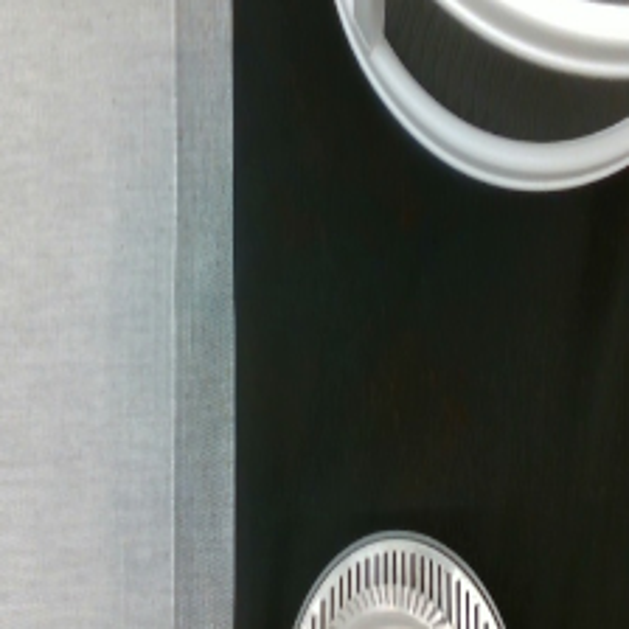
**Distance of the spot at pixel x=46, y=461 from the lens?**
484 mm

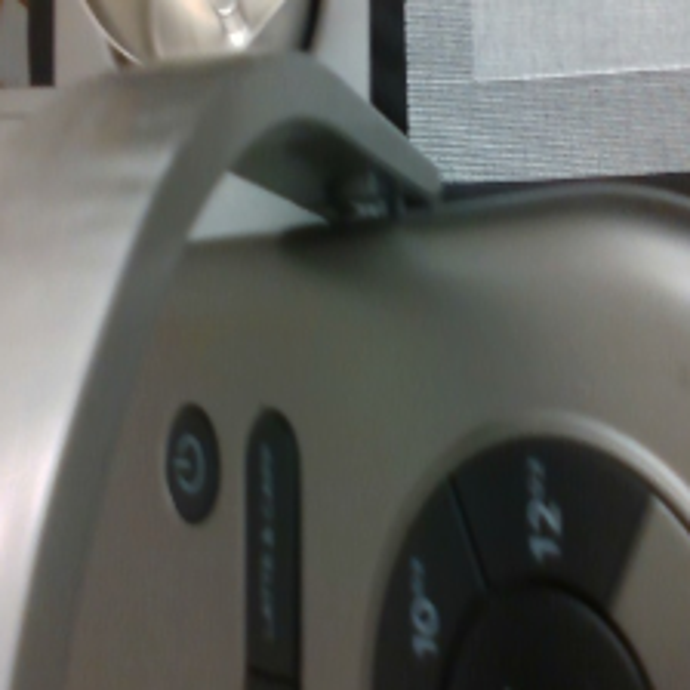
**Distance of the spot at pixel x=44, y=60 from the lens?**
453 mm

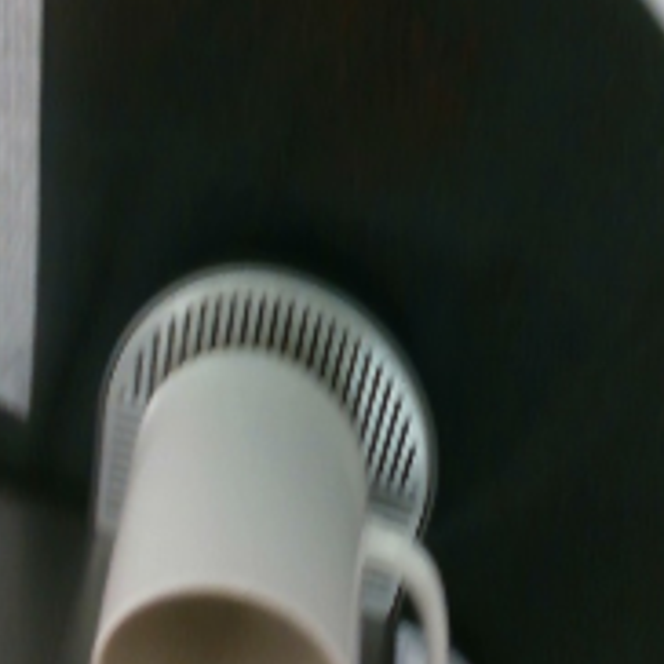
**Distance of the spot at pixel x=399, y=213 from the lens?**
368 mm

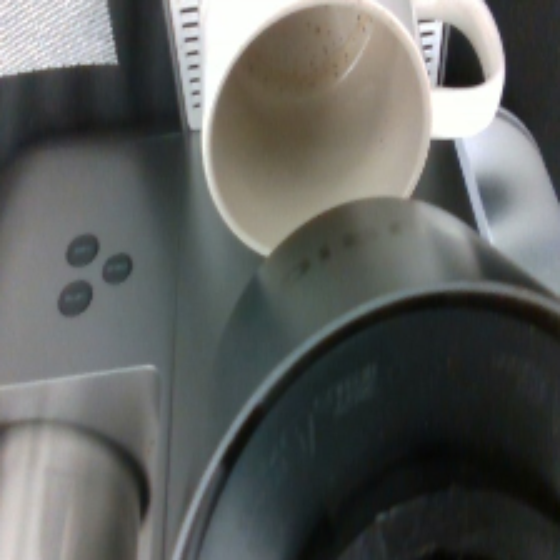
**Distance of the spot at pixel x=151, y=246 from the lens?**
314 mm

